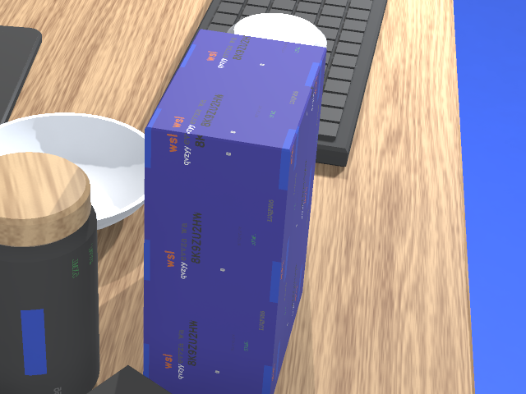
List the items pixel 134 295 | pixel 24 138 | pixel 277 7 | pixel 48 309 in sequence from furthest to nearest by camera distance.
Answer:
pixel 277 7 > pixel 24 138 > pixel 134 295 > pixel 48 309

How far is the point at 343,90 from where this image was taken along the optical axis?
839 mm

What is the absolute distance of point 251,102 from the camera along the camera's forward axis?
1.806ft

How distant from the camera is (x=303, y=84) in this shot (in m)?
0.567

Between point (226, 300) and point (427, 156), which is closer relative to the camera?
point (226, 300)

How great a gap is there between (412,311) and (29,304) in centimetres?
22.5

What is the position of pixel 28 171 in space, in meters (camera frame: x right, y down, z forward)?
(-0.105, -0.011, 0.558)

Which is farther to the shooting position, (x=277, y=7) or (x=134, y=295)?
(x=277, y=7)

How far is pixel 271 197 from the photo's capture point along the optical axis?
0.535 m

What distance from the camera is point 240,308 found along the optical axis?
0.572 m

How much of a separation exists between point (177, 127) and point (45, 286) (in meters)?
0.092

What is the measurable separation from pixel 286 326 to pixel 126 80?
0.302 m

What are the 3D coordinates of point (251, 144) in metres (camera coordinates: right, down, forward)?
(-0.005, -0.022, 0.522)

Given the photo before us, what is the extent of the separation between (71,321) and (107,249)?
14.3 cm

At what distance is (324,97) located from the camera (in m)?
0.830

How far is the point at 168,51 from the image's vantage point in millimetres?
906

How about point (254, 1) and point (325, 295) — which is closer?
point (325, 295)

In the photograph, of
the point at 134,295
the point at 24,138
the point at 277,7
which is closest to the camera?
the point at 134,295

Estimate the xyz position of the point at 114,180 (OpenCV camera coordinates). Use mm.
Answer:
(-90, -10, 756)

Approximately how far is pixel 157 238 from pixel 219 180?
0.150 feet

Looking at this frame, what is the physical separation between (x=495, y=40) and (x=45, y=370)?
2229 mm

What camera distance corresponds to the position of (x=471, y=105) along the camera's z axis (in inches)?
96.11

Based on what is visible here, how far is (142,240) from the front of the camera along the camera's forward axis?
0.716m
